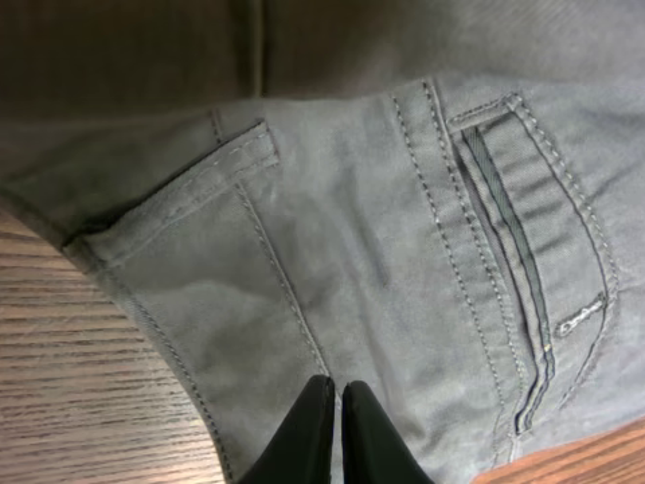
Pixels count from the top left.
Q: Tell me the distance from the viewpoint to the slit back pocket at (515, 256). Answer in a sentence.
A: The camera is 15.9 cm from the slit back pocket at (515, 256).
Q: Find the depth of point (100, 404). Answer in a sentence.
A: It's roughly 12.8 cm from the lens.
Q: Next: the shorts at (352, 242) or point (641, 389), which is closer to the camera? Answer in a sentence.
A: The shorts at (352, 242) sit closer.
Q: Could you tell me how far apart the slit back pocket at (515, 256) and the shorts at (352, 242) really are? Tell me briefly.
A: Somewhere around 6.7 cm.
Q: Report the depth value at point (555, 156). Tell me briefly.
A: Roughly 15.2 cm from the viewpoint.
Q: Estimate depth: point (227, 303). Tell me briefly.
A: 12.8 cm or so.
